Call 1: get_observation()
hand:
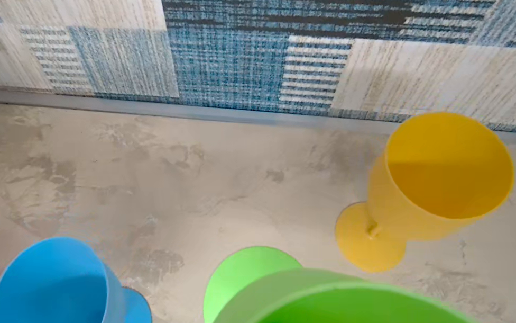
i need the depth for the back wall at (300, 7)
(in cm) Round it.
about 39 centimeters

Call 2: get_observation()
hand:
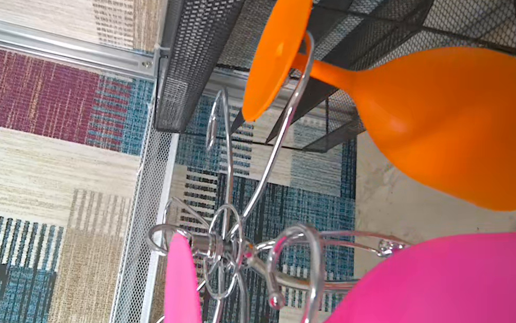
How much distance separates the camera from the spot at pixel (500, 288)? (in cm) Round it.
about 13 centimeters

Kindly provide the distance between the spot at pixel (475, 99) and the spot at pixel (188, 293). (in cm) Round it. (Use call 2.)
about 18 centimeters

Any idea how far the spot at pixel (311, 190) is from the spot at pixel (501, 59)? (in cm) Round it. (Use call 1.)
about 23 centimeters

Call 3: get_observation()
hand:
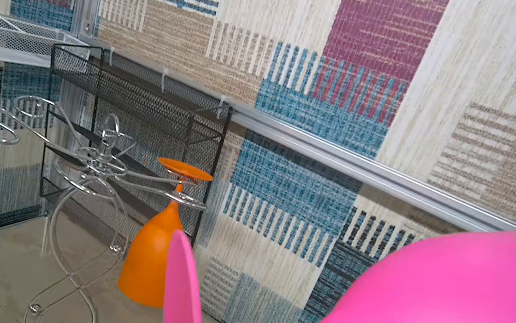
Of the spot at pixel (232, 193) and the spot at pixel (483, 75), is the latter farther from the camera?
nope

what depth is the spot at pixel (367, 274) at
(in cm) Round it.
about 14 centimeters

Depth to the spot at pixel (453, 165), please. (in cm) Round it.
about 56 centimeters

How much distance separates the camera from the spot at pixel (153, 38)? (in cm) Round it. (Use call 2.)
about 60 centimeters

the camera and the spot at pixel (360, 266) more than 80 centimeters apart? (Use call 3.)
nope

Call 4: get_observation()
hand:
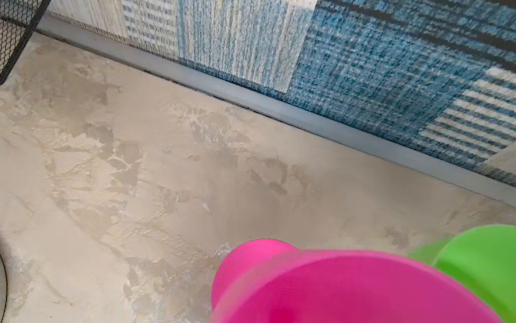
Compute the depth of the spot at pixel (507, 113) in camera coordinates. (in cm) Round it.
about 35 centimeters

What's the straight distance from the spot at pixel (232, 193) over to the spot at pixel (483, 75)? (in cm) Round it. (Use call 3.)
about 41 centimeters

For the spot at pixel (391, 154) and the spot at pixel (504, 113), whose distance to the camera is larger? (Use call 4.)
the spot at pixel (391, 154)

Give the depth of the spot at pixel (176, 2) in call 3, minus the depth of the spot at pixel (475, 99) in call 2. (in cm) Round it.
46 centimeters

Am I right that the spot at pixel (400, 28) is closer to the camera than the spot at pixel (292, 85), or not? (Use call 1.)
yep

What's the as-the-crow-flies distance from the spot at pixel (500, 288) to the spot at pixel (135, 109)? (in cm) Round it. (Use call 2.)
about 62 centimeters

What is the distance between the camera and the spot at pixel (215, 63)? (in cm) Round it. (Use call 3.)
about 66 centimeters

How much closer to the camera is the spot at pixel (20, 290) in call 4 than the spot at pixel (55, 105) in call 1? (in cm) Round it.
19 centimeters

